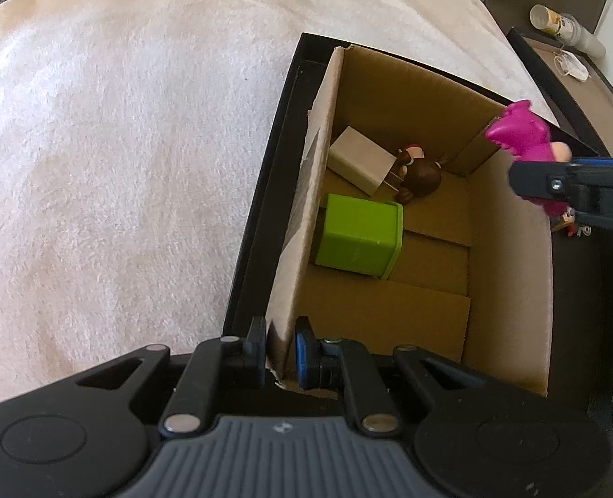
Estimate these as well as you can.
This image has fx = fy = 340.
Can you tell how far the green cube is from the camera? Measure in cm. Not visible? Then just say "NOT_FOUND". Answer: 20
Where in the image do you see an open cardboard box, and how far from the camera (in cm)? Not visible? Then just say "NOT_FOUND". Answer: (509, 267), 20cm
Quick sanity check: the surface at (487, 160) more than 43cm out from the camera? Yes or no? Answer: no
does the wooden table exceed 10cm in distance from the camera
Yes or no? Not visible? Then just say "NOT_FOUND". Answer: NOT_FOUND
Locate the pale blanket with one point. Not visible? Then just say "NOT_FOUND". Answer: (105, 145)
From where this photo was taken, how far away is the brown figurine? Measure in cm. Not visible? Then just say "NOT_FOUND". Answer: 24
